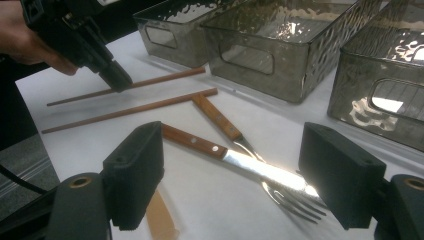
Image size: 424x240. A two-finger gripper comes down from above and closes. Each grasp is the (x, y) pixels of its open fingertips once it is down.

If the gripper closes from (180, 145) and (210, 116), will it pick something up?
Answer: No

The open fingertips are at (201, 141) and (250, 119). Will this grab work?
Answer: No

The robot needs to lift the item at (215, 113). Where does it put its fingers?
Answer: [[203, 127], [229, 113]]

